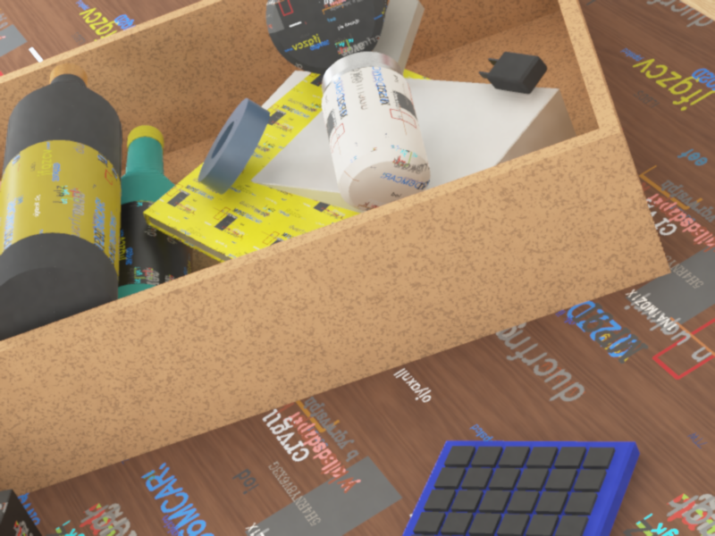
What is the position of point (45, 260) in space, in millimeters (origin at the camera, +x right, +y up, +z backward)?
(-210, 5, -1392)

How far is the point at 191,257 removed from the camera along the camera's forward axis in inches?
61.70

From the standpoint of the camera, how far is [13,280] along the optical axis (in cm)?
139.0

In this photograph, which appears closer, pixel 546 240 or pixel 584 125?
pixel 546 240

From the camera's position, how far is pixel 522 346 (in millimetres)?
1394

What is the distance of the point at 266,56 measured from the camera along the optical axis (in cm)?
172.2

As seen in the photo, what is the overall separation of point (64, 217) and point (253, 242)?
0.139m

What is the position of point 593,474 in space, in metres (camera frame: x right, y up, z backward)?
(0.142, -0.124, -1.245)

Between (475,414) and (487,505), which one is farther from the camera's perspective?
(475,414)

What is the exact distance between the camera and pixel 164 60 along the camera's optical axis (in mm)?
1717

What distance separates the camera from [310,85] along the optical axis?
1.606m

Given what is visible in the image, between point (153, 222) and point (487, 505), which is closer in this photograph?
point (487, 505)

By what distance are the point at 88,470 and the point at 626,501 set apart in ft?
1.355

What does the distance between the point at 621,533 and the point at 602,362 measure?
0.524 ft

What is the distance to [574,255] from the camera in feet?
4.540

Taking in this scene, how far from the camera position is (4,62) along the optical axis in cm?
203.5

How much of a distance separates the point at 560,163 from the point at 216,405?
0.296 meters
